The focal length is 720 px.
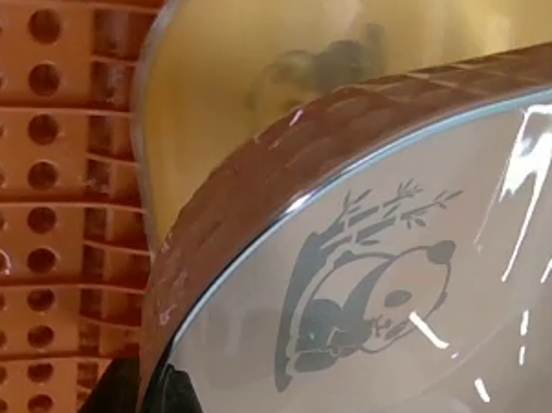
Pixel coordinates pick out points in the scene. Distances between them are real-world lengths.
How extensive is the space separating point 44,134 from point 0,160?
16mm

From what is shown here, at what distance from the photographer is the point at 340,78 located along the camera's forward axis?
0.231 meters

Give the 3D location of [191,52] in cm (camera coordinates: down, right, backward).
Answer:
(-4.6, -2.6, -22.1)

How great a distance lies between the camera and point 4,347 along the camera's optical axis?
0.251m

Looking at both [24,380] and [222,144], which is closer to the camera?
[222,144]

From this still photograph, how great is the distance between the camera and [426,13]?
8.94 inches

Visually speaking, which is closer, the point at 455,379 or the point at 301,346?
the point at 301,346

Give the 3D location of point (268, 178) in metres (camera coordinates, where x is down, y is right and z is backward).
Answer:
(-0.004, -0.002, -0.124)

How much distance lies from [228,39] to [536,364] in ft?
0.417

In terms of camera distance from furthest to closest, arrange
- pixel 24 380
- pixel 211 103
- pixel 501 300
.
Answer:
pixel 24 380 → pixel 211 103 → pixel 501 300

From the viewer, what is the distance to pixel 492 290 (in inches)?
7.58

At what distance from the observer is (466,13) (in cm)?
22.9

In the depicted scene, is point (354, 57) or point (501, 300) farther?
point (354, 57)

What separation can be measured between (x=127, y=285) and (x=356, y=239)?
4.73 inches

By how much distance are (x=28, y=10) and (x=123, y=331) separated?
4.67 inches

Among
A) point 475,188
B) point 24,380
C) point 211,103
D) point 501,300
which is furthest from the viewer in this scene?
point 24,380

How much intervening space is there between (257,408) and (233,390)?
0.036 feet

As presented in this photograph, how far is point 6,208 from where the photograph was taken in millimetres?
231

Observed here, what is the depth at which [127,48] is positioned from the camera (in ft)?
0.737

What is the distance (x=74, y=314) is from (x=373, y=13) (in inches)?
5.60

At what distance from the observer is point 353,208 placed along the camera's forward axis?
0.514 feet

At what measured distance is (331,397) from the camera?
18.6 cm

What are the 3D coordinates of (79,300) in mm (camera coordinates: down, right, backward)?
(34, -71, -254)
